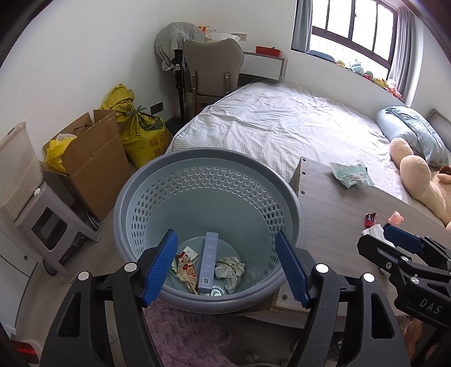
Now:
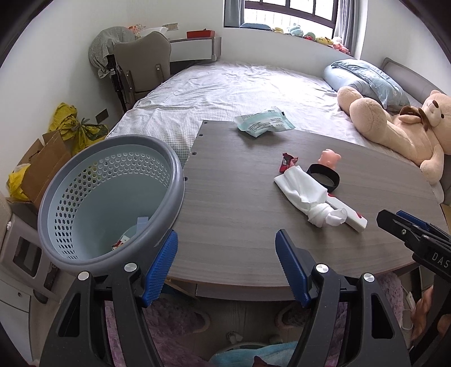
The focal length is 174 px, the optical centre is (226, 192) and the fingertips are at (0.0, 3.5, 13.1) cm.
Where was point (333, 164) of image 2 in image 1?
[398, 226]
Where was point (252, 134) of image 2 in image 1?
[345, 185]
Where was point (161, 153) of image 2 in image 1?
[274, 183]
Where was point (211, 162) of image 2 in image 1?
[317, 205]
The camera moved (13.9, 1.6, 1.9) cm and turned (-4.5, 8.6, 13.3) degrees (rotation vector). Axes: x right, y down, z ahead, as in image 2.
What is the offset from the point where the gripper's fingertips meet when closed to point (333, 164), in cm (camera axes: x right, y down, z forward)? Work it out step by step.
Match in image 1: (398, 226)
Lens distortion: too large to triangulate
Depth by eye ~ 24.5 cm
Right of the camera ~ 17.6 cm
Down from the camera ~ -4.7 cm
From the fingertips = (right, down, depth) - fingertips = (17.6, -4.7, 24.5) - (0.0, 3.5, 13.1) = (17.6, -8.2, 11.4) cm
Between the fingers? no
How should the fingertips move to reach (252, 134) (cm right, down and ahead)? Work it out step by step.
Match in image 1: (345, 185)
Lens distortion: too large to triangulate
Depth by eye ~ 30.9 cm
Right of the camera ~ 5.0 cm
Down from the camera ~ -10.8 cm
From the fingertips = (right, down, depth) - fingertips = (5.0, -10.8, 30.9) - (0.0, 3.5, 13.1) = (5.0, -14.3, 17.8) cm
Between the fingers? no
